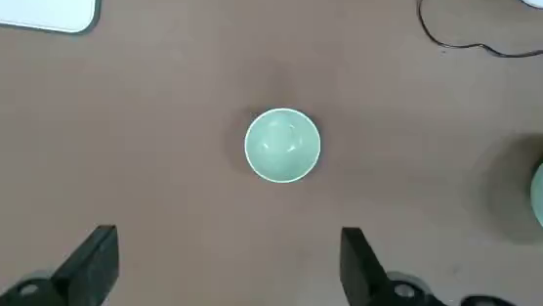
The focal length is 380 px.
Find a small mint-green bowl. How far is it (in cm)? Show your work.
Position in the image: (281, 145)
Endpoints: (244, 145), (320, 145)
Apparent size = 320 − 244 = 76 px
True size ≈ 12.4 cm
Distance = focal length × true size ÷ apparent size = 380 × 12.4 ÷ 76 = 62.0 cm
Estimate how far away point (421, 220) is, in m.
0.670
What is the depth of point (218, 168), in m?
0.661
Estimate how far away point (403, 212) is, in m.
0.669
